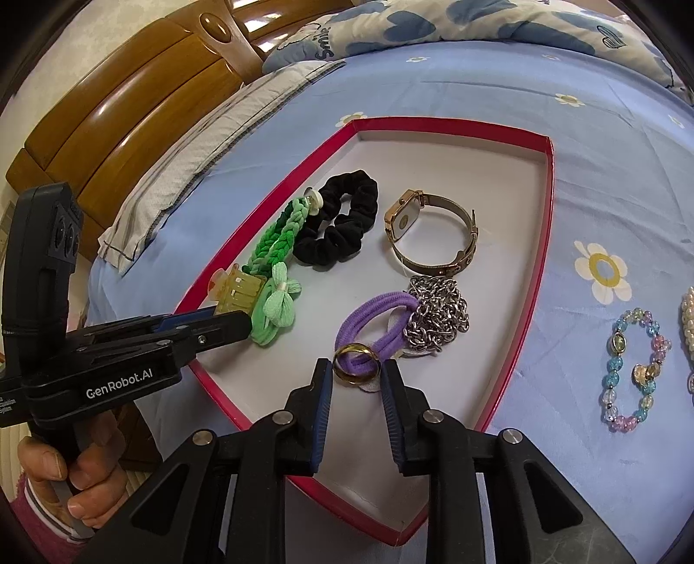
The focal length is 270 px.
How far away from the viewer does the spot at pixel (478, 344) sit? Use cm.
Along the camera's viewing axis, the spot at pixel (478, 344) is 12.4 cm out.
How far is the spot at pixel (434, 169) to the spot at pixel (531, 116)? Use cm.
The Euclidean distance from the spot at pixel (434, 169) to the spot at pixel (531, 116) measures 16.4 cm.
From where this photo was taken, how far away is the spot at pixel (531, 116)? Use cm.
The distance between the lens and the spot at pixel (531, 116) is 19.9 cm.
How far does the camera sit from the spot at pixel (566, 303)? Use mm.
The estimated depth of the spot at pixel (566, 303) from the camera is 114 mm.
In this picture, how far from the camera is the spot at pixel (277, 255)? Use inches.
The camera sees the spot at pixel (277, 255) at a depth of 7.1 in.
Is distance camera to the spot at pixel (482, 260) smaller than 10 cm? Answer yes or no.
No
